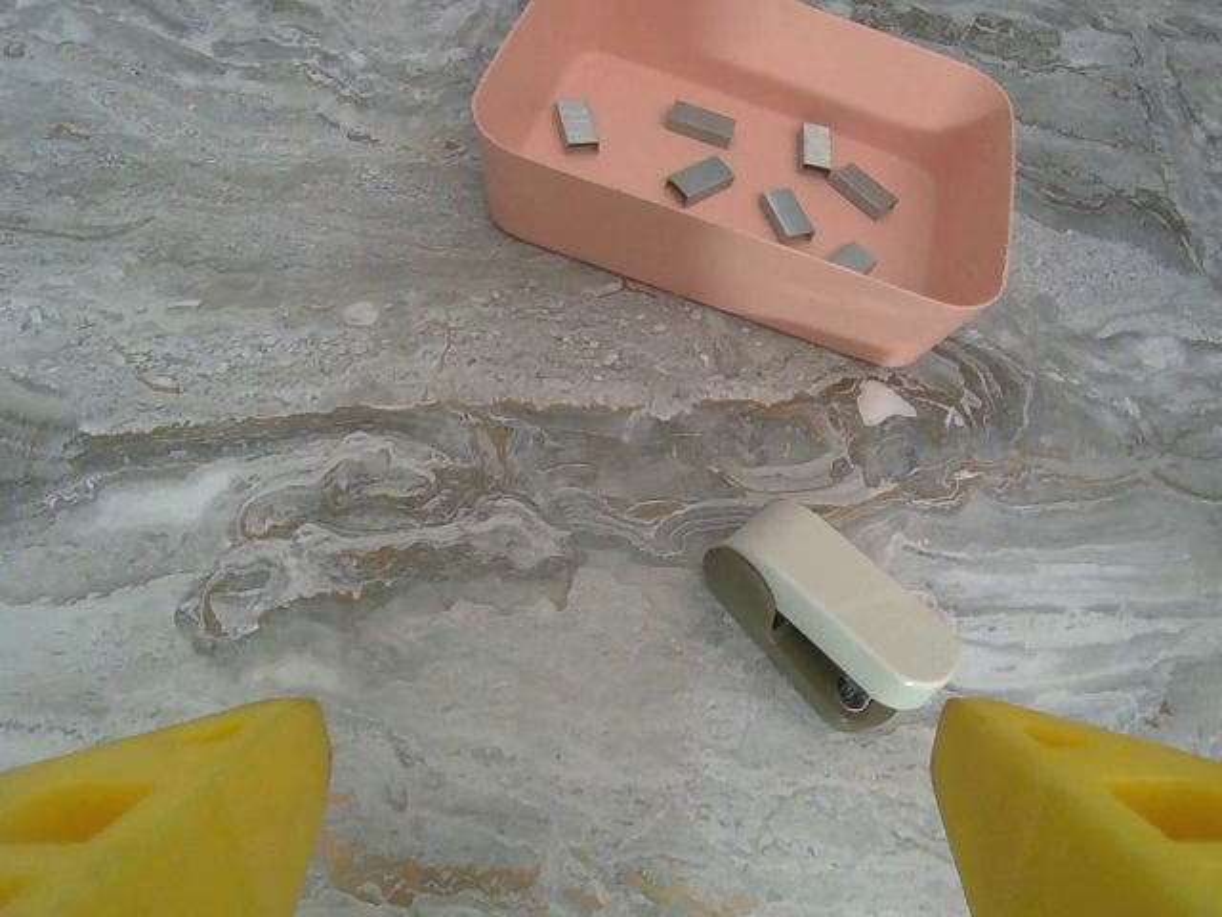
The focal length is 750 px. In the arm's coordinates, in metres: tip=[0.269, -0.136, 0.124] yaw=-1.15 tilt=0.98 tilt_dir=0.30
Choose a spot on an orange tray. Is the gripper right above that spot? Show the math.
Orange tray: at (913, 115)
Going straight down, the gripper lands at: (556, 814)
Offset right in the picture: about 0.134 m
Offset up in the picture: about 0.263 m
Picture right, in the arm's axes = (cos(yaw), sin(yaw)) = (cos(-1.15), sin(-1.15)) = (0.408, -0.913)
Picture up, in the arm's axes = (-sin(yaw), cos(yaw)) = (0.913, 0.408)
Move = offset right * picture right + offset up * picture up = 0.134 * (0.408, -0.913) + 0.263 * (0.913, 0.408) = (0.295, -0.015) m
New position = tip + move = (0.269, -0.136) + (0.295, -0.015) = (0.564, -0.151) m
Length of the move = sqrt(0.295^2 + (-0.015)^2) = 0.295 m
Lined up (within 0.02 m)? 0.295 >= 0.02, so no
